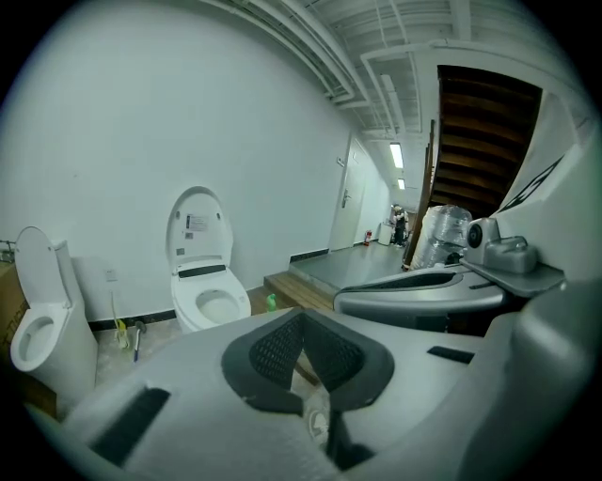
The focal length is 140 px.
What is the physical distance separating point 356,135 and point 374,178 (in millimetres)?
1413

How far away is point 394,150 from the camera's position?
240.0 centimetres

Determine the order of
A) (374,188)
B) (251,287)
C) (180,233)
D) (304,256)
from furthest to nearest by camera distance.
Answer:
(374,188), (304,256), (251,287), (180,233)

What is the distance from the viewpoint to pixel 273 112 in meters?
1.002

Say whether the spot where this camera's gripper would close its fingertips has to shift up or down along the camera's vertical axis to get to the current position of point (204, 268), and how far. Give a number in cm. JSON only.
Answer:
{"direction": "down", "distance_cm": 13.0}

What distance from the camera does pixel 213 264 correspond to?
32.63 inches

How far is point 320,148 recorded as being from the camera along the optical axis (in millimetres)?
1564

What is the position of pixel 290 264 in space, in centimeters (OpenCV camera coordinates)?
(-13.2, 30.8, 166.3)

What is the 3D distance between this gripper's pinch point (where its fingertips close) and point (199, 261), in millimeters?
948

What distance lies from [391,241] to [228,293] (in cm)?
497.5

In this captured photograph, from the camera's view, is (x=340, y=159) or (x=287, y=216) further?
(x=340, y=159)

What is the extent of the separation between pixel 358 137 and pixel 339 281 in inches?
100.31

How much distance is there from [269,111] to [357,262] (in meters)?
2.260

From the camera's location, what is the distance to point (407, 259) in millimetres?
2221

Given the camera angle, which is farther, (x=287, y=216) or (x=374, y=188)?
(x=374, y=188)

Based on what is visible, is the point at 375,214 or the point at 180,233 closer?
the point at 180,233

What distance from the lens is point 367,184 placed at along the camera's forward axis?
2.897 metres

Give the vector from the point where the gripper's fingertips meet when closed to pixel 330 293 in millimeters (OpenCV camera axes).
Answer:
(284, 497, 1239)

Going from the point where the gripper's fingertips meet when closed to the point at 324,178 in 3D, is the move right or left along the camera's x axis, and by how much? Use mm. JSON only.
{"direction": "right", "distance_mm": 304}

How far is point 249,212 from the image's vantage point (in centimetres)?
113.8

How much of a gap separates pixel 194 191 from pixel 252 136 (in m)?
0.626

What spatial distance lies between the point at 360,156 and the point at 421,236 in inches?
71.75

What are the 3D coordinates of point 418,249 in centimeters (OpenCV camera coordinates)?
(155.1, 14.4, 157.7)

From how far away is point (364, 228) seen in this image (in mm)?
3325

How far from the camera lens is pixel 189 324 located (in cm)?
47.7

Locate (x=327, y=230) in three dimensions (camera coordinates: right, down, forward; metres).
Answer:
(0.399, -0.121, 2.114)

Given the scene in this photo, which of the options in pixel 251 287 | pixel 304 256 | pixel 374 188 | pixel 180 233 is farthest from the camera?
pixel 374 188
